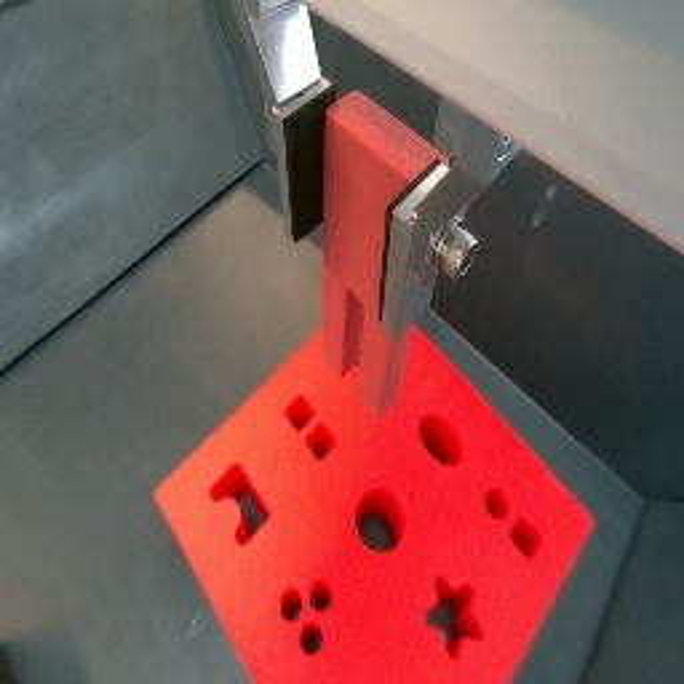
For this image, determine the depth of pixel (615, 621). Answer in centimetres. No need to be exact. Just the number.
31

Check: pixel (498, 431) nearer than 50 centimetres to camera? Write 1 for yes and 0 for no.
1

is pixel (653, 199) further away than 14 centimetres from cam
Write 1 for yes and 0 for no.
0

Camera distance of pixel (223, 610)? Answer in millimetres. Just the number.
271

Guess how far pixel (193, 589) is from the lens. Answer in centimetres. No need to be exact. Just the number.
32

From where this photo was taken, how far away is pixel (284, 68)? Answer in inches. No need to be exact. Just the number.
5

